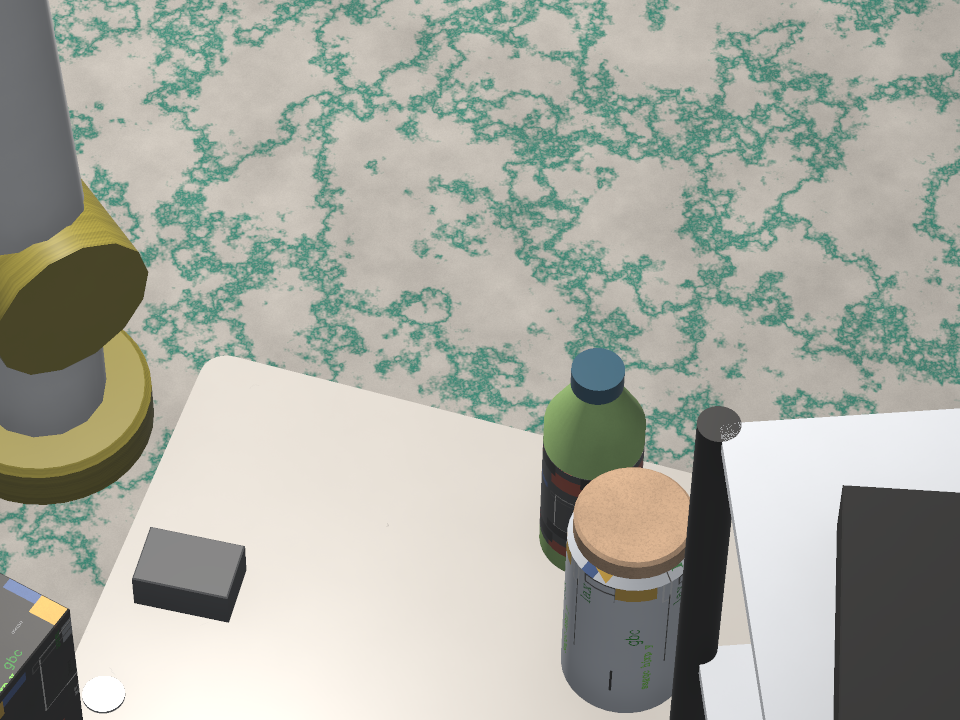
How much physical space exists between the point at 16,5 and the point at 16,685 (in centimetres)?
35.5

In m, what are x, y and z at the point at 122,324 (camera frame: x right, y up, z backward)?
(-0.204, 0.020, -2.308)

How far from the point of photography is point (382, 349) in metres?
2.464

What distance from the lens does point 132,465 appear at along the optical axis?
240.3cm

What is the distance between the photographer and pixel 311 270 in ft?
8.206

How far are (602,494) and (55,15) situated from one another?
0.613 m

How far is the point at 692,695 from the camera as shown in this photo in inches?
83.00

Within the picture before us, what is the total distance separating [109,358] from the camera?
241.4 cm

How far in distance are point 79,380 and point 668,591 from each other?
38.1 cm

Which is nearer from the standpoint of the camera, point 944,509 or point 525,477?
point 944,509

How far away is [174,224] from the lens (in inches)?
99.30

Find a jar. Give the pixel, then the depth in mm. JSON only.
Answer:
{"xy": [624, 589], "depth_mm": 2200}

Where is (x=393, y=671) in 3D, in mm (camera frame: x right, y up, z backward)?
(-49, -178, -2320)

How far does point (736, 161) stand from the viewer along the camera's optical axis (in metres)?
2.559

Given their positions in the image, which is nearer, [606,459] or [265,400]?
[606,459]

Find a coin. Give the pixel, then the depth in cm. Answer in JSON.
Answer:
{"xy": [103, 694], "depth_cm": 230.5}

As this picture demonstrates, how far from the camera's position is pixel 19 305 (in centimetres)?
224.0

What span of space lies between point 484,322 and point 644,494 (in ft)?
0.964
